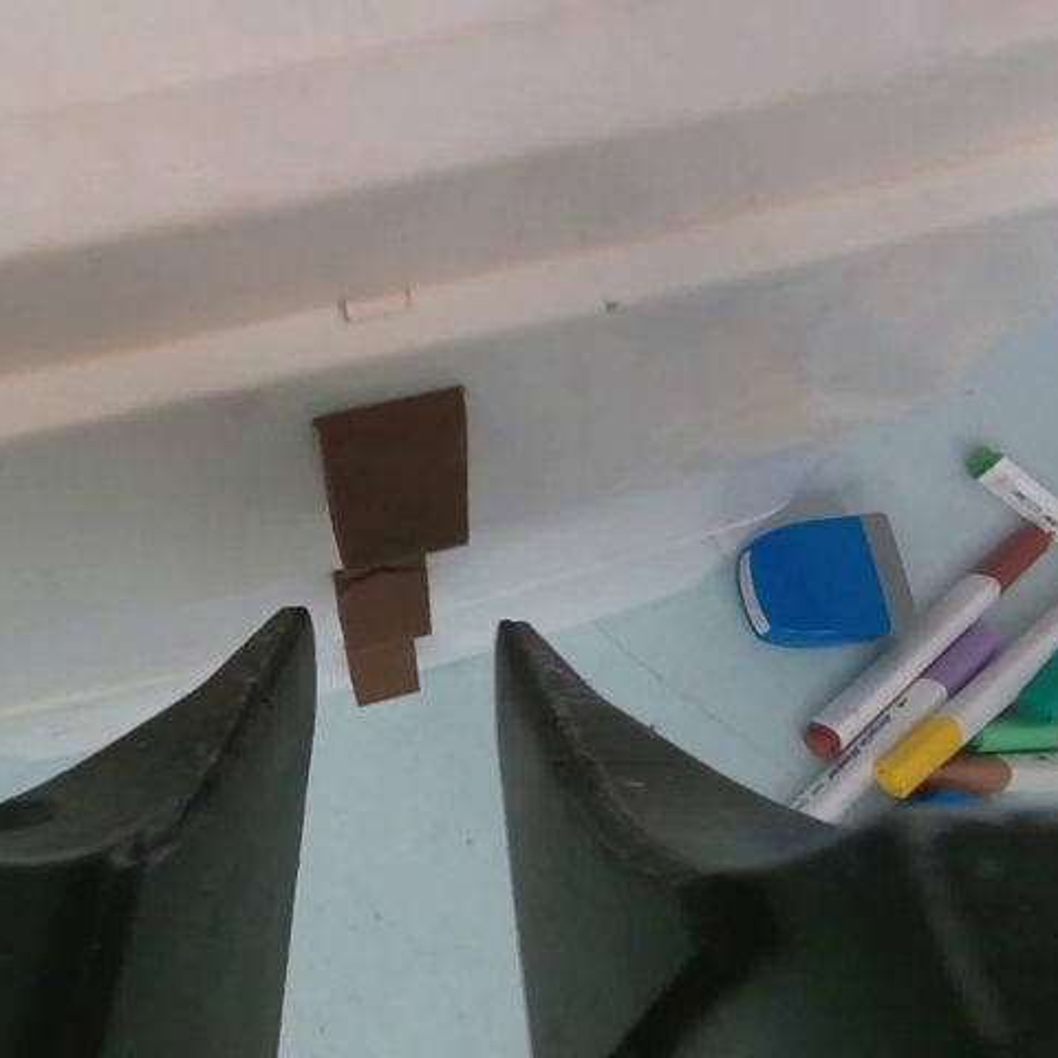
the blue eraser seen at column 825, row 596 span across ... 0.056 m
